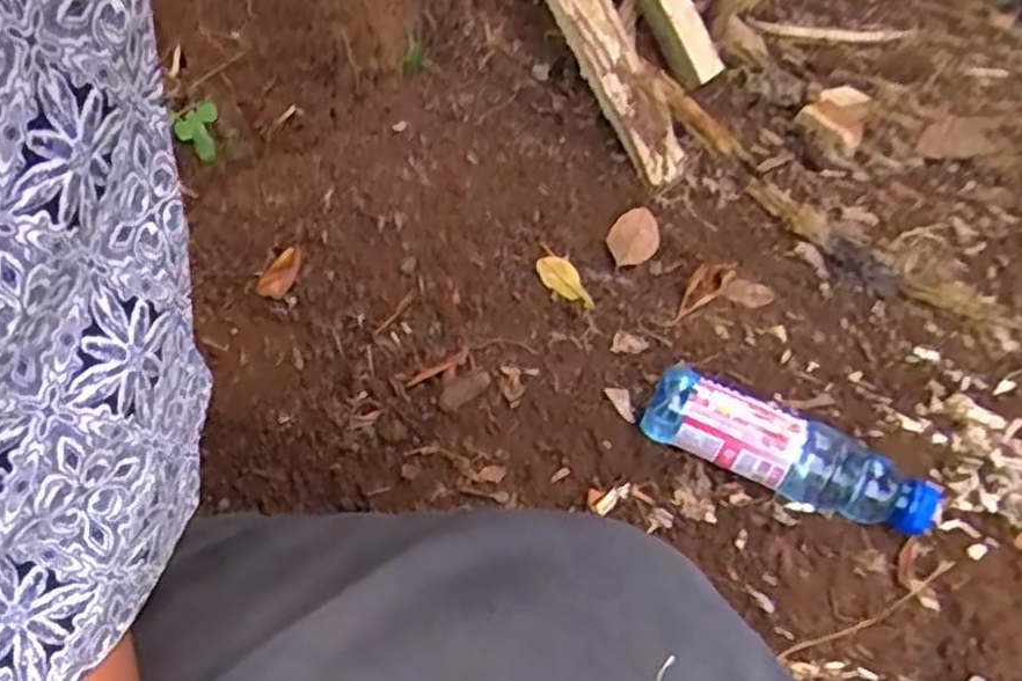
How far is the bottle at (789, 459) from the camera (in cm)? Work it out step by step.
Opposite edges: (652, 394), (936, 520)
Physical size ≈ 24.8 cm
Apparent size = √((936 - 652)² + (520 - 394)²) = 311 px
Focal length ≈ 840 px
Distance from the camera = focal length × physical size / apparent size = 840 × 24.8 / 311 = 67.0 cm
